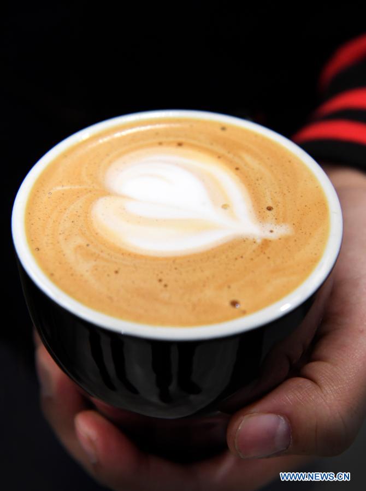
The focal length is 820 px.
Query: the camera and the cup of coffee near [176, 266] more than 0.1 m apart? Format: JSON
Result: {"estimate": true}
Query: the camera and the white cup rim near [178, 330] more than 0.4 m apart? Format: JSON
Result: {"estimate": false}
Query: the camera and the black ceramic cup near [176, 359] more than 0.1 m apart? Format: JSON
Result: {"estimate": true}
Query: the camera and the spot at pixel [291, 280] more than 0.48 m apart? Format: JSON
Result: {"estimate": false}
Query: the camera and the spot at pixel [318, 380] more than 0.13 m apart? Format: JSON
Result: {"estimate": true}
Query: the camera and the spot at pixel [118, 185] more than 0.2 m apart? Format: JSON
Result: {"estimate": true}
